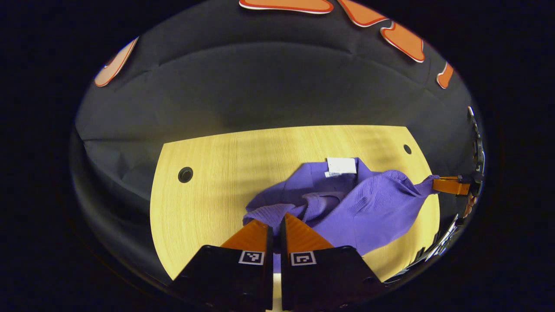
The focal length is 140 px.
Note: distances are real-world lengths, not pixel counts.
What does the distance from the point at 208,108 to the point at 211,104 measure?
1.8 centimetres

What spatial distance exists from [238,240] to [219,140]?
1.292ft

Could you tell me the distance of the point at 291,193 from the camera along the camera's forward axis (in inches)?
12.76

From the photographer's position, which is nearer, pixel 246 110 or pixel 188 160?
pixel 246 110

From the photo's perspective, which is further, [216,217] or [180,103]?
[216,217]

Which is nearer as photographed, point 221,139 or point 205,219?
point 205,219

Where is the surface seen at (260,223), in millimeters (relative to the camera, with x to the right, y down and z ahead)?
(-14, 67, 116)

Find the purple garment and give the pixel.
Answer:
[369,212]

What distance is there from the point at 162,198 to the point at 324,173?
1.635ft

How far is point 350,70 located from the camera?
0.186m

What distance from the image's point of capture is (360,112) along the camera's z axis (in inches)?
13.58

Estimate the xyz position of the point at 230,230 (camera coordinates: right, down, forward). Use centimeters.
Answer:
(-11.0, 19.6, 28.4)

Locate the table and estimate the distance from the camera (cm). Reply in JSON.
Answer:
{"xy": [207, 190], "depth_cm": 33.9}

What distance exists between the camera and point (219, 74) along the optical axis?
0.181 metres

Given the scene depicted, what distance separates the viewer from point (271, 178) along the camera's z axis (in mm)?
359

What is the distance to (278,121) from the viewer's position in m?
0.382

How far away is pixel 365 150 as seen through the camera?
15.82 inches

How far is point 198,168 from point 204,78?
29.2cm

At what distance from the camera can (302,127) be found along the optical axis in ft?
1.434
